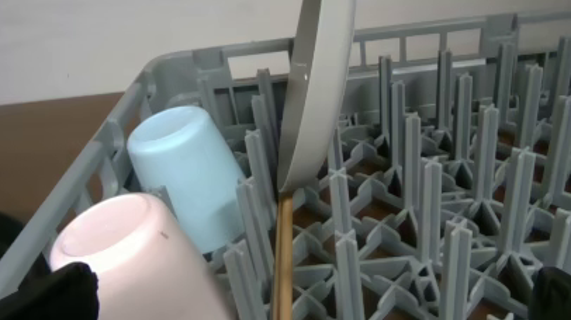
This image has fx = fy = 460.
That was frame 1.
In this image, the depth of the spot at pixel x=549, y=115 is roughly 0.384 m.
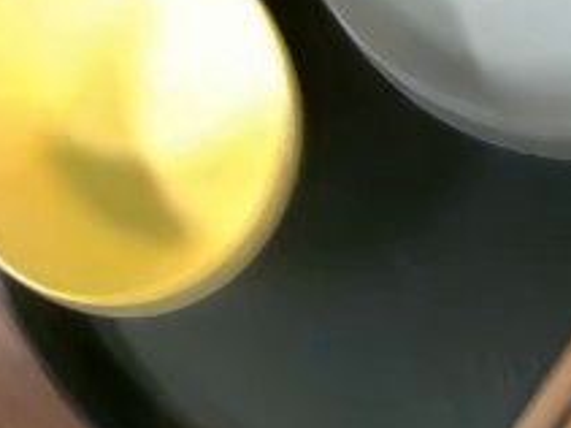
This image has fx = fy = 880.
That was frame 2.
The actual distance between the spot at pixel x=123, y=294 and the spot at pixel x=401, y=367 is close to 0.097 m.
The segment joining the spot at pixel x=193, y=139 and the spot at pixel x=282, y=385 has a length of 0.093 m.
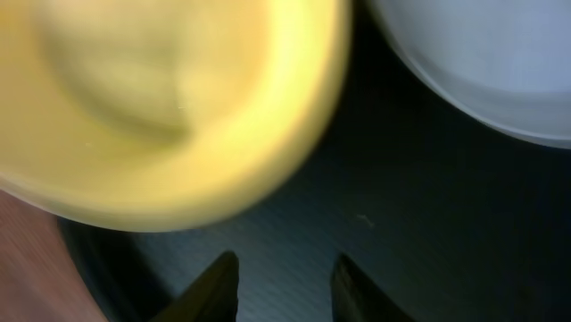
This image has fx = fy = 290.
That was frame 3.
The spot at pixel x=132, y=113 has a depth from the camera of 0.137 m.
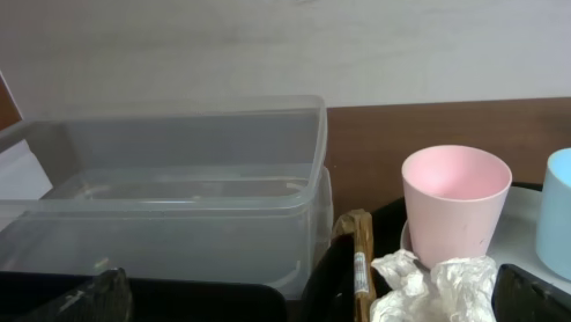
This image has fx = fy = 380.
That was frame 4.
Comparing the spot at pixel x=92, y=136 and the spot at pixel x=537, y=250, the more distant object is the spot at pixel x=92, y=136.
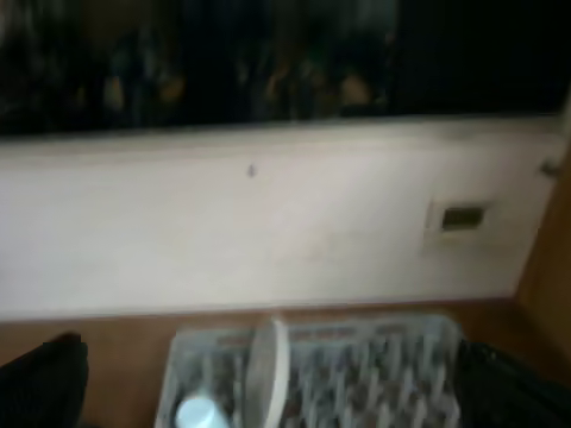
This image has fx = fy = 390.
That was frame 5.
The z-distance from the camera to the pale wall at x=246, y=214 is 0.734 m.
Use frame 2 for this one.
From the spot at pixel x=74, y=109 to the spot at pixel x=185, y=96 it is 0.039 m.
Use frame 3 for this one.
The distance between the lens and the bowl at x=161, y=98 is 0.136 m.
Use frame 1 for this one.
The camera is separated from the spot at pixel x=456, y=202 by 0.340 m.
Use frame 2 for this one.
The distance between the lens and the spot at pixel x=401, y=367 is 0.305 m.
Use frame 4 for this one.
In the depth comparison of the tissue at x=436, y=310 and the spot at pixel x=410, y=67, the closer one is the tissue at x=436, y=310.
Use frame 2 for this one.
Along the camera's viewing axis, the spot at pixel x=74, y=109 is 0.317 m out.
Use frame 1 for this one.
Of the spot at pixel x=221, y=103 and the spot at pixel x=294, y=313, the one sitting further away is the spot at pixel x=221, y=103.
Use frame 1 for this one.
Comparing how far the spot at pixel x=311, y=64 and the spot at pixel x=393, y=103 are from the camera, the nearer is the spot at pixel x=311, y=64.
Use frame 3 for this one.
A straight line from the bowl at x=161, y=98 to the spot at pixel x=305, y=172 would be 0.076 m long.
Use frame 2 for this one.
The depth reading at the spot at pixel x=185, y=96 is 0.311 m.
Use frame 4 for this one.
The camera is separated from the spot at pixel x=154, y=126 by 0.442 m.
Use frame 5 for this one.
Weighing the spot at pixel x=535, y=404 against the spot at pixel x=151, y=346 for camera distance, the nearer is the spot at pixel x=535, y=404.
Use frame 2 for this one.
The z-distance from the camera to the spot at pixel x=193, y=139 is 0.315 m.
